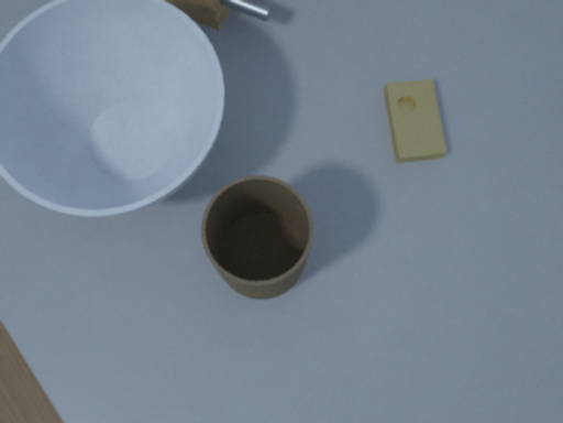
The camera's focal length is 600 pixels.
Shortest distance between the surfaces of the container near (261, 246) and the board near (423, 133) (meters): 0.095
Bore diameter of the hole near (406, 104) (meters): 0.015
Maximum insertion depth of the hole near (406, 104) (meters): 0.005
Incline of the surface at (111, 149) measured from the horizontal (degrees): 0
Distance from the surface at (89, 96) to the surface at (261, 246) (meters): 0.179
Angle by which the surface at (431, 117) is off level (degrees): 0
